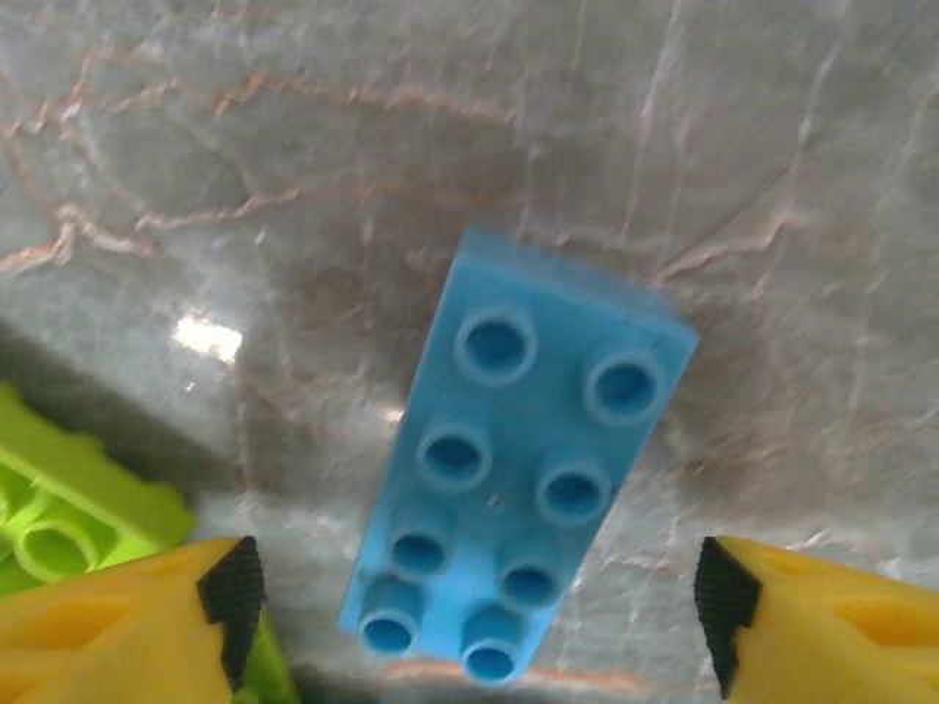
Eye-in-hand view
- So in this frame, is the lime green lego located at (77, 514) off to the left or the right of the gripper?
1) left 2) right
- 1) left
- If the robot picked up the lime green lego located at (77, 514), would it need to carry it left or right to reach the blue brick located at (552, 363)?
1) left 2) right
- 2) right
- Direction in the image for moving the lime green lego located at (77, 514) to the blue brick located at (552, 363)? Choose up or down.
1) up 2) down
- 1) up
